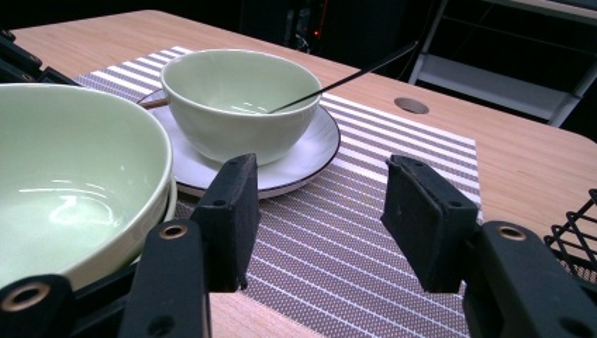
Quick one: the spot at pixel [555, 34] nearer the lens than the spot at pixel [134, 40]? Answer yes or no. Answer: no
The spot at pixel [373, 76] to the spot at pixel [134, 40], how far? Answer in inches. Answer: 15.1
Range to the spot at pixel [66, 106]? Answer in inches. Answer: 6.2
